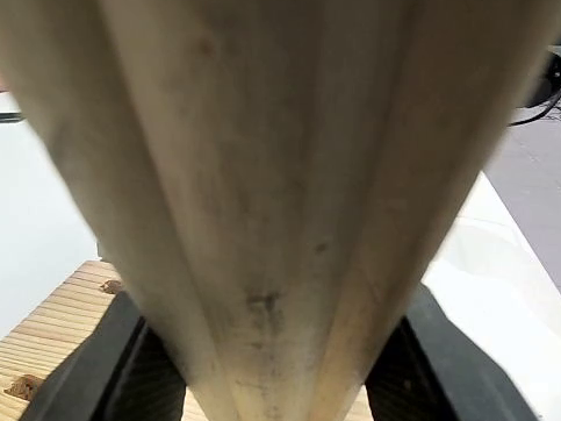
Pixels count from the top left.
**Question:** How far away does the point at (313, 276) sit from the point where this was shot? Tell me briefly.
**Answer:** About 5.1 cm.

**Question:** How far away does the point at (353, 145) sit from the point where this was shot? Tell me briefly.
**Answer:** About 3.9 cm.

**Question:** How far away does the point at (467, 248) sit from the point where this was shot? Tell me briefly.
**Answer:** About 35.8 cm.

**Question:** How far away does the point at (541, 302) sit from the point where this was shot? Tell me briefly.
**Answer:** About 29.5 cm.

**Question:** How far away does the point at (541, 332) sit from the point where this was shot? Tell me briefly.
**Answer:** About 26.8 cm.

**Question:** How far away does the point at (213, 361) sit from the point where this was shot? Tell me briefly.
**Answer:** About 6.5 cm.

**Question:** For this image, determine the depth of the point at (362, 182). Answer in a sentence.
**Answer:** It's roughly 4.1 cm from the lens.

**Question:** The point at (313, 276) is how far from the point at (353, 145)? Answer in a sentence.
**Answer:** I'd say 2.0 cm.

